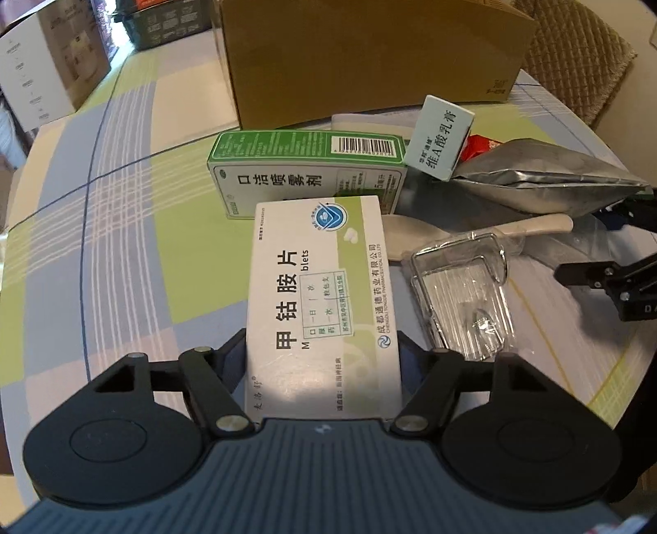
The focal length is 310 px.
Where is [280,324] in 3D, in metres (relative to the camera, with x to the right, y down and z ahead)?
(-0.019, 0.029, 0.139)

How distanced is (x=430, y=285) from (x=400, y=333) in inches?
2.29

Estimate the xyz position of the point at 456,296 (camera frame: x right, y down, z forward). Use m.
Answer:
(0.085, 0.022, 0.183)

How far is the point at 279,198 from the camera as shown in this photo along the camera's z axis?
0.618ft

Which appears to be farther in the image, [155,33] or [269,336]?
[155,33]

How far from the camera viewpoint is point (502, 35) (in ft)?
0.694

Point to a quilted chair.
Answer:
(575, 54)

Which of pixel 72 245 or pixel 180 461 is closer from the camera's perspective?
pixel 180 461

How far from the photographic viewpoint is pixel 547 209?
0.162 m

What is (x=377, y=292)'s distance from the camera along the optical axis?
0.145 meters

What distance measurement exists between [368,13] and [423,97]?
0.124 metres

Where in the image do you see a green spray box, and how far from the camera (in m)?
[308, 176], 0.171 m

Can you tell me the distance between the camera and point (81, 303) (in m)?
0.171

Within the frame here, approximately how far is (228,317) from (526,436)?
160mm

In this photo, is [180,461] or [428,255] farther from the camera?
[428,255]

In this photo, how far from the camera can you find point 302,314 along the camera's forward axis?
0.141 metres

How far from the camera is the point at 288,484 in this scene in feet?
0.143

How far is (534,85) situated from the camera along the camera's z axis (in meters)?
0.365

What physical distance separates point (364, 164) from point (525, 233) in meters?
0.114
